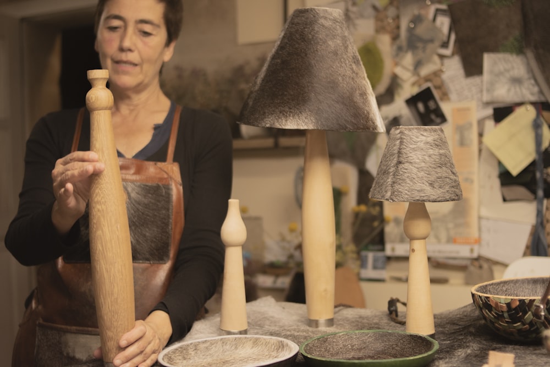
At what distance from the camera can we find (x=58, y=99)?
3.81 meters

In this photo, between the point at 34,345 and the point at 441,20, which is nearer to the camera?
the point at 34,345

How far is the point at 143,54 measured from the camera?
126cm

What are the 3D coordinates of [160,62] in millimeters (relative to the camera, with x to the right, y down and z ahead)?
(-257, -272, 1340)

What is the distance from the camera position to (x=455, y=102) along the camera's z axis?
221cm

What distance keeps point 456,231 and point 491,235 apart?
12 cm

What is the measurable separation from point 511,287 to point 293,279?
1.38m

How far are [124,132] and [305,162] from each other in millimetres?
458

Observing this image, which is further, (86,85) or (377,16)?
(86,85)

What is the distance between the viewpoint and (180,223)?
4.00 feet

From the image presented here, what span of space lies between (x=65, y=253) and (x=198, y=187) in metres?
0.30

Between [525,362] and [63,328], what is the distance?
88cm

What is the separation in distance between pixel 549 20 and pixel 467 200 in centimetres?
68

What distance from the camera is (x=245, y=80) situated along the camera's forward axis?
2582mm

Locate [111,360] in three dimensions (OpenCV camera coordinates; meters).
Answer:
(-0.23, 0.25, 0.84)

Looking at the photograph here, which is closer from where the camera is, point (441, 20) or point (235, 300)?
point (235, 300)

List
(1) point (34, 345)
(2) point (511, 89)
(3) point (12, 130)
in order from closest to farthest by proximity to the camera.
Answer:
(1) point (34, 345) < (2) point (511, 89) < (3) point (12, 130)

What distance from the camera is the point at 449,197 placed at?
0.90m

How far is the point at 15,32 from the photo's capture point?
3.49m

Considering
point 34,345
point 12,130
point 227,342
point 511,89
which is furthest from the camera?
point 12,130

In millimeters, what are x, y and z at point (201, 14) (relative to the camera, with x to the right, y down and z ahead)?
(-331, -761, 2684)

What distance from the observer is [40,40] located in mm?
3656

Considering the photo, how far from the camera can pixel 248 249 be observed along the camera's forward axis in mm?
2590
